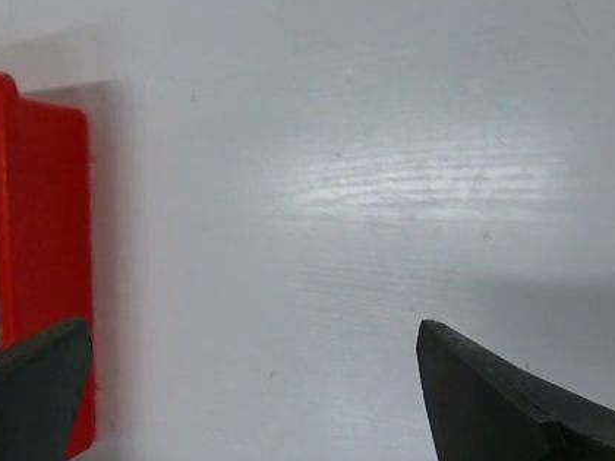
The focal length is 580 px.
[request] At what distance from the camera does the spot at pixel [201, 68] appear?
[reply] 35.5 centimeters
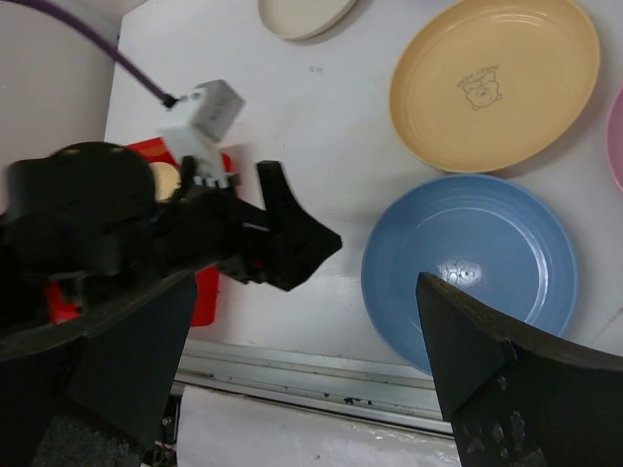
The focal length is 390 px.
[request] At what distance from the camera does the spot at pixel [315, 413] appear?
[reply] 46.0 centimeters
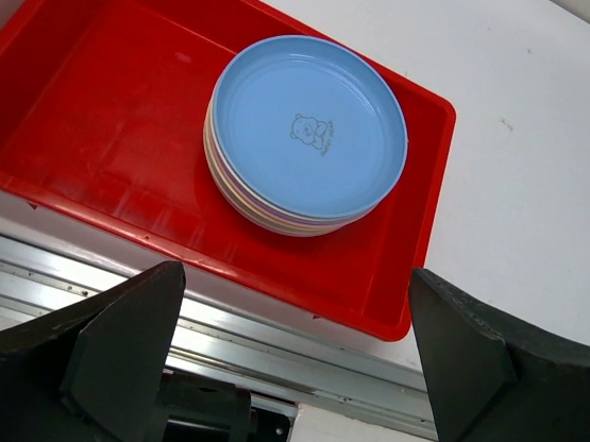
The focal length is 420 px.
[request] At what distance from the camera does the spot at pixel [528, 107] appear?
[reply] 63.6 centimeters
